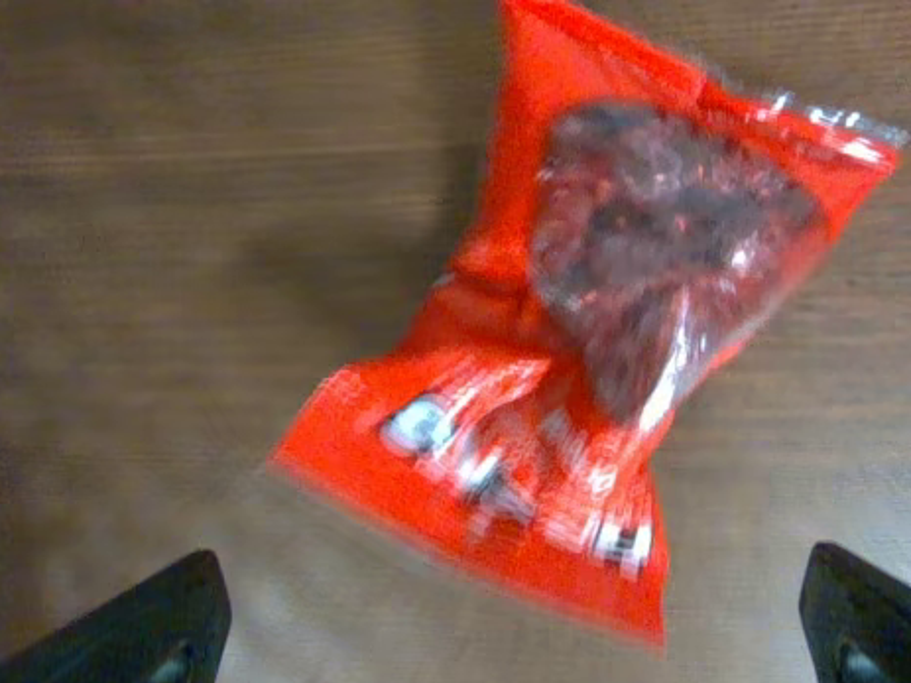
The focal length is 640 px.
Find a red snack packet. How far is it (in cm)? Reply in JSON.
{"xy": [677, 187], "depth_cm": 15.3}
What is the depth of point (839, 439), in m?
0.20
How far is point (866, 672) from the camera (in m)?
0.08
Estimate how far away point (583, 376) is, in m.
0.17
